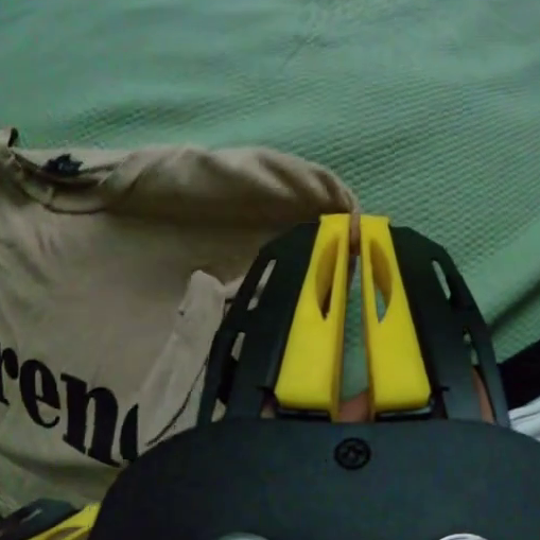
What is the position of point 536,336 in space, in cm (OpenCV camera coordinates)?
(22.1, 6.8, 18.3)

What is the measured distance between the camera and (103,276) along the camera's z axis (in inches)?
8.92

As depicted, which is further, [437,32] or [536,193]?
[437,32]

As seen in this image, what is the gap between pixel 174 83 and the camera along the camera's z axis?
0.23 m

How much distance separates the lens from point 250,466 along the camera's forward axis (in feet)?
0.17

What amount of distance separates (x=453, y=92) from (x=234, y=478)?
316 mm

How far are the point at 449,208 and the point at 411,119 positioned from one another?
0.278 feet

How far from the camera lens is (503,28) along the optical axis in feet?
0.72

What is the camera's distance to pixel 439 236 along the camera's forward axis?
7.97 inches

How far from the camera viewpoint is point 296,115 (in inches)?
8.56

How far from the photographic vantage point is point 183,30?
238mm

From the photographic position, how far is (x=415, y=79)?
0.21 m

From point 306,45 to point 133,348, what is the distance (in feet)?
0.97

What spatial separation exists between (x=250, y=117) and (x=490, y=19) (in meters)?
0.35

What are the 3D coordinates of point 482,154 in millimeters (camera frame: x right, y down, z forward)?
(185, -103, 204)

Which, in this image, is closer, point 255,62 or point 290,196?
point 290,196

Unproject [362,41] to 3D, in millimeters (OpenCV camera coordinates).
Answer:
(76, -222, 227)

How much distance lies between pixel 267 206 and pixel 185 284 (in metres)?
0.08

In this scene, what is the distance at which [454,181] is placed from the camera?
205mm

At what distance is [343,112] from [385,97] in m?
0.04
